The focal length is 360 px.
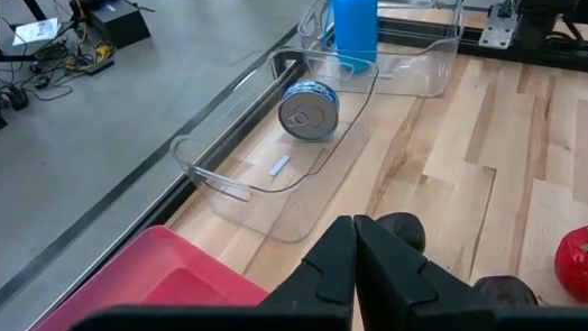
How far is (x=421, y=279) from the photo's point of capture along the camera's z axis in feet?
0.214

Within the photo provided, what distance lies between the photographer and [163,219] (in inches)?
18.77

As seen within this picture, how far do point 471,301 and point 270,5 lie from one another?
3.359 metres

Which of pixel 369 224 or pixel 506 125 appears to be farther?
pixel 506 125

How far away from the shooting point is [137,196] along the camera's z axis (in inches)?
68.58

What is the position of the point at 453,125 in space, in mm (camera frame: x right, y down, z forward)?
(241, -61, 529)

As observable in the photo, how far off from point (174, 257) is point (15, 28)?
11.513 ft

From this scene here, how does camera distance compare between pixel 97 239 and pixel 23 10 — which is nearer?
pixel 97 239

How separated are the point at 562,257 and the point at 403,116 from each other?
0.988ft

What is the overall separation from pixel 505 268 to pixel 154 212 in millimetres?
417

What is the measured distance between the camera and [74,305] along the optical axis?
0.352 metres

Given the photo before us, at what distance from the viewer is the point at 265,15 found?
2.993 meters

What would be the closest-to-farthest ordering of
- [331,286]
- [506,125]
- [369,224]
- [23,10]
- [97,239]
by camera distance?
[331,286]
[369,224]
[506,125]
[97,239]
[23,10]

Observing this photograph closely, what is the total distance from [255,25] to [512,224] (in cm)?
280.2

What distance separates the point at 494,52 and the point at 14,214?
2.081 metres

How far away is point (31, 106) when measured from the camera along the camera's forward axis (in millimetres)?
2473

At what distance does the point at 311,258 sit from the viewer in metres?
0.076

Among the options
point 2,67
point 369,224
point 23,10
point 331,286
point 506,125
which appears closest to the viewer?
point 331,286

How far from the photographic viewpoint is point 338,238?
8.6 centimetres

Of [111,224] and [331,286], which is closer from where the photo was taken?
[331,286]

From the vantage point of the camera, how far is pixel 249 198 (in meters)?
0.461

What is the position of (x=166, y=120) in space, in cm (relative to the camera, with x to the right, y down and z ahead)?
(-72.8, -25.9, 214.8)

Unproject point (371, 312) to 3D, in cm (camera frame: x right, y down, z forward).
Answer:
(1.8, 3.4, 8.2)
